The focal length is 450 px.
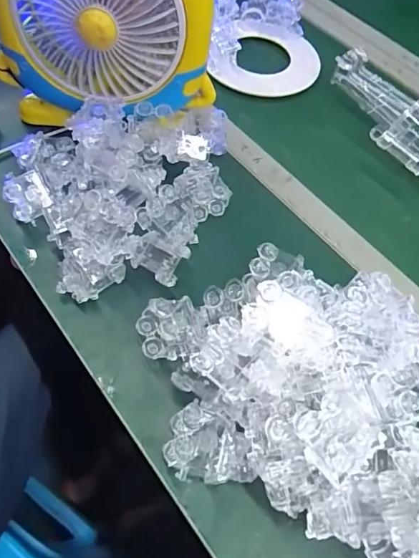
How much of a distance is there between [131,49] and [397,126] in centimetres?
36.3

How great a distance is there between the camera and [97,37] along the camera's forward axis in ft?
1.437

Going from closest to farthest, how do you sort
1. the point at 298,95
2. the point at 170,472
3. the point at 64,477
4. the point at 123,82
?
1. the point at 170,472
2. the point at 123,82
3. the point at 298,95
4. the point at 64,477

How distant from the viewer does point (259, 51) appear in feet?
2.270

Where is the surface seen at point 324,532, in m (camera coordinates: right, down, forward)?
(0.080, 0.177, 0.348)

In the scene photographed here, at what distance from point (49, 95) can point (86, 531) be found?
2.552 ft

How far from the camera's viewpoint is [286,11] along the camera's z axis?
0.673 metres

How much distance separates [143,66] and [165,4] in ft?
0.267

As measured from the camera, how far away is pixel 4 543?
0.587 meters

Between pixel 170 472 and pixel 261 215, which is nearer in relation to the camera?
pixel 170 472

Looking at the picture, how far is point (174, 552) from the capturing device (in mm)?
835

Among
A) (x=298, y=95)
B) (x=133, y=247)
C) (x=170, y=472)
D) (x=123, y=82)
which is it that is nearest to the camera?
(x=170, y=472)

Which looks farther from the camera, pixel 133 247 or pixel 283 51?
pixel 283 51

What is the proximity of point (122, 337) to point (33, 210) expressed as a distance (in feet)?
0.567

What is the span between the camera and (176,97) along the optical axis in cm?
52.5

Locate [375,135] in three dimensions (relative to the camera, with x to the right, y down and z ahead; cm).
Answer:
(22.2, -19.5, 59.5)

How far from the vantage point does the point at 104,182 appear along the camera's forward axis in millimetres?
492

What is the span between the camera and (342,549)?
1.302 feet

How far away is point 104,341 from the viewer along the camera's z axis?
17.70 inches

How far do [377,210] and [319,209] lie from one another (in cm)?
8.2

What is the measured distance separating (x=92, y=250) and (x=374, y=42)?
619mm

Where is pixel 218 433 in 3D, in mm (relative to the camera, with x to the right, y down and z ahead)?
(6, 125, 392)

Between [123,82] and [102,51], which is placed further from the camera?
[123,82]
